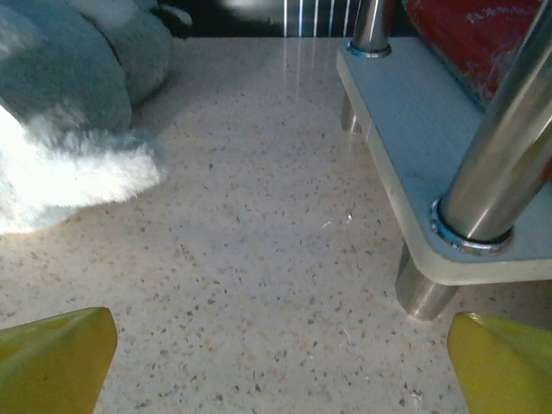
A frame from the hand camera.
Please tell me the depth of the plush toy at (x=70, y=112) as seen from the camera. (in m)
Approx. 0.172m.

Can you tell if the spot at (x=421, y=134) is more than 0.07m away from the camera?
Yep.

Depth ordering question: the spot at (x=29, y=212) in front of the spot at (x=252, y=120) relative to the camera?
Yep.

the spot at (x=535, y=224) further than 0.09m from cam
Yep.

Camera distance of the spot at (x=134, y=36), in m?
Approx. 0.260m.

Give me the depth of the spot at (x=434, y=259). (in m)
Approx. 0.123m.

